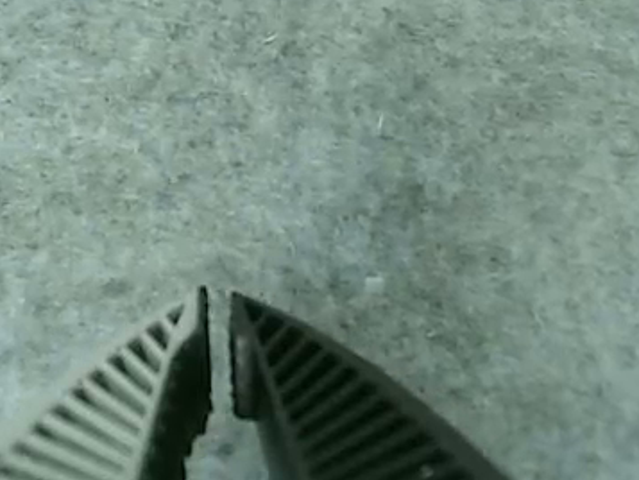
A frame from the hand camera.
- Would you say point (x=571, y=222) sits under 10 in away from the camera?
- Yes
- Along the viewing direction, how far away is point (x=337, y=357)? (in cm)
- 11.5 cm
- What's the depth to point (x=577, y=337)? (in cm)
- 18.8 cm
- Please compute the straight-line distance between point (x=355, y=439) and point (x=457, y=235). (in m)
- 0.101 m
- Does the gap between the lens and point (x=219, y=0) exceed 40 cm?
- No
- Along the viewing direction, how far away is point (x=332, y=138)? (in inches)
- 7.7 in
